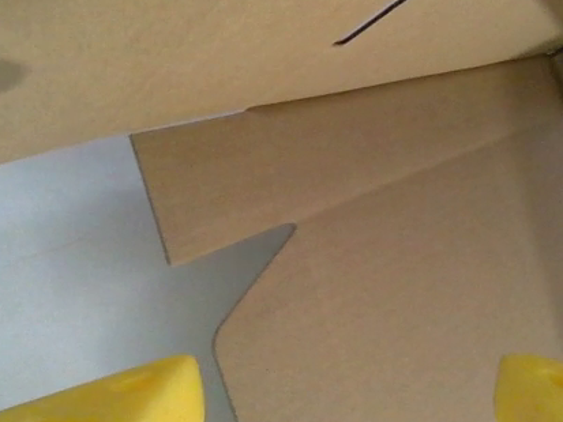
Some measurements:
<question>Depth of the spot at 93,343 from the viewer? A rough figure will do.</question>
<answer>23 cm, roughly.</answer>
<question>What distance is there between the spot at 195,330 and the spot at 113,296? A rough figure will do.</question>
<answer>I'd say 4 cm.</answer>
<question>dist the spot at 556,414 to the spot at 93,343? A rough figure will do.</question>
<answer>Around 19 cm, point to point.</answer>
<question>How far away from the viewer does the spot at 10,191 sit? A rough figure will do.</question>
<answer>About 22 cm from the camera.</answer>
<question>Okay, how far behind the spot at 556,414 does the spot at 195,330 sit? A rough figure will do.</question>
<answer>The spot at 195,330 is 18 cm farther back.</answer>
<question>How far does the spot at 137,206 lie from the point of view of this shot? A rough figure will do.</question>
<answer>About 25 cm.</answer>
